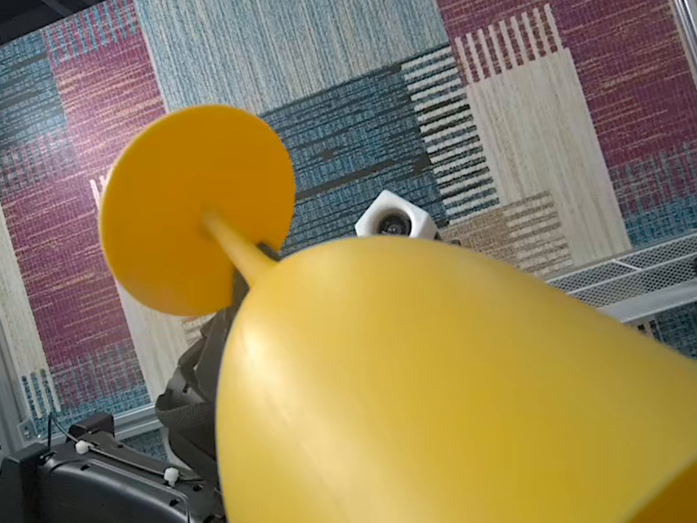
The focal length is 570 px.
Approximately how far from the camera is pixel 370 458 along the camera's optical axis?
78 millimetres

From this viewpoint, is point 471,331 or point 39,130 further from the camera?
point 39,130

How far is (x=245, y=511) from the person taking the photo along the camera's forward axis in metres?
0.10

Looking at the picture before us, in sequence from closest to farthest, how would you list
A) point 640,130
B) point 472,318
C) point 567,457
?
point 567,457, point 472,318, point 640,130

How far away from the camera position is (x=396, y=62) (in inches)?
30.11

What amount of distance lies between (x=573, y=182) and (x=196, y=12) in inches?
21.78

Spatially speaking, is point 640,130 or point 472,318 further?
point 640,130

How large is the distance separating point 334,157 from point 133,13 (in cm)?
34.0

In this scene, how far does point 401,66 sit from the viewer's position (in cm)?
76.5

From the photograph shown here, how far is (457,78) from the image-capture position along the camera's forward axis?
0.76 meters

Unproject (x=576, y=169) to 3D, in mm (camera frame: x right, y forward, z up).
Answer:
(295, 764, 113)

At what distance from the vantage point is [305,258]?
0.12 meters

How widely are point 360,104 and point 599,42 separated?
31.6cm

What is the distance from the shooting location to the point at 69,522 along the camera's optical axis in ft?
1.50

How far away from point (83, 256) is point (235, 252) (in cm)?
70.5

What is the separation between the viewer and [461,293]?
9.5cm

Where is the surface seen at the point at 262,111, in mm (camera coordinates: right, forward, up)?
(-121, 774, 194)

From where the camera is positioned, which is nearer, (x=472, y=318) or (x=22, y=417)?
(x=472, y=318)

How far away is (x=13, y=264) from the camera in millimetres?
798

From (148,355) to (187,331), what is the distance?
65 mm

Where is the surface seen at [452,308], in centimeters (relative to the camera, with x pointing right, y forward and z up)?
(1.6, 9.2, -0.7)

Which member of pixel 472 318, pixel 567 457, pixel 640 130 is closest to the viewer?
pixel 567 457
